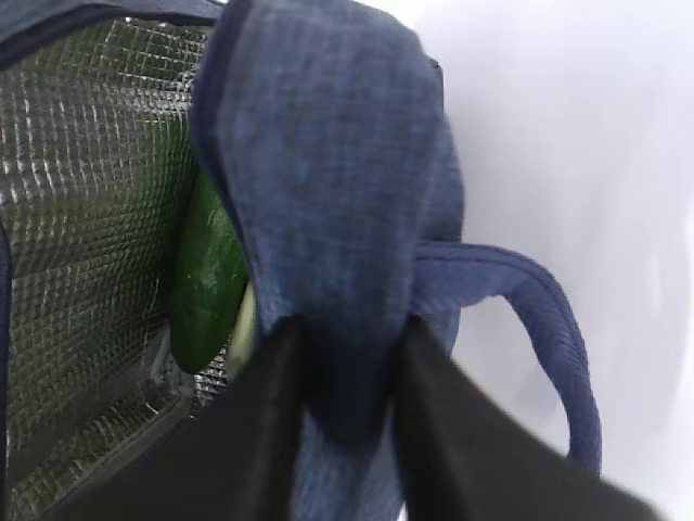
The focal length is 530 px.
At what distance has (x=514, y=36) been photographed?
25.3 cm

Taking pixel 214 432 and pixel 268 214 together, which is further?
pixel 268 214

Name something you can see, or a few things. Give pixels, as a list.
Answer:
- cucumber (207,281)

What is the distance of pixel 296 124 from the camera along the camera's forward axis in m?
0.104

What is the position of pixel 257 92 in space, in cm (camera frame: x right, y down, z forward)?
(-1.8, -2.9, 10.3)

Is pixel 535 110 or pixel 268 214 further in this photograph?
pixel 535 110

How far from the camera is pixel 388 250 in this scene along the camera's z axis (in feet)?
0.355

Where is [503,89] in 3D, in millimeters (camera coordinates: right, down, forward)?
(73, -72, 253)

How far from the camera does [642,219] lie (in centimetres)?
20.9

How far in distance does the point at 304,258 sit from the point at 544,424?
168 millimetres

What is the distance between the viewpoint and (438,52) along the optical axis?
0.281m

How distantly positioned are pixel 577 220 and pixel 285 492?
17.5 centimetres

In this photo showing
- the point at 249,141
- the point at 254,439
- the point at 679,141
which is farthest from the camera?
the point at 679,141

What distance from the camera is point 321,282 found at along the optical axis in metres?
0.110

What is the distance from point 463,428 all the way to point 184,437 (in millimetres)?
39

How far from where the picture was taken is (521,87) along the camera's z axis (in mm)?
247

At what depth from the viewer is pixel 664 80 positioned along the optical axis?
0.672 ft

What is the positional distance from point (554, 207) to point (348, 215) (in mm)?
155
